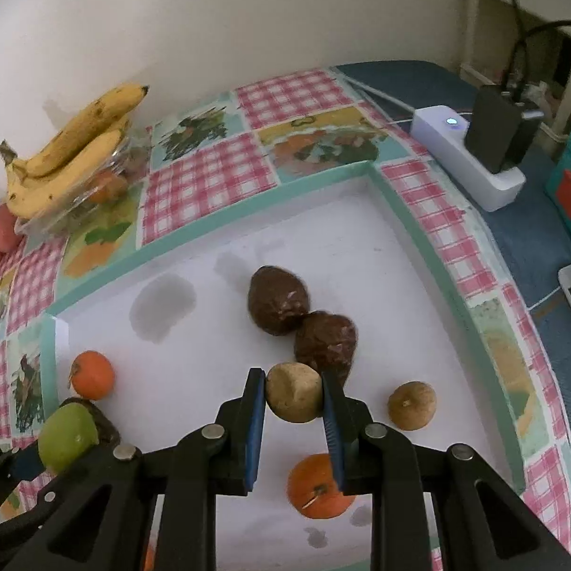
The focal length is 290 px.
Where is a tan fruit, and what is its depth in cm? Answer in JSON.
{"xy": [293, 393], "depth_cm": 10.2}
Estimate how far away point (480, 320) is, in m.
0.159
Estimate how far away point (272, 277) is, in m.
0.158
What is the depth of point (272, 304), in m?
0.153
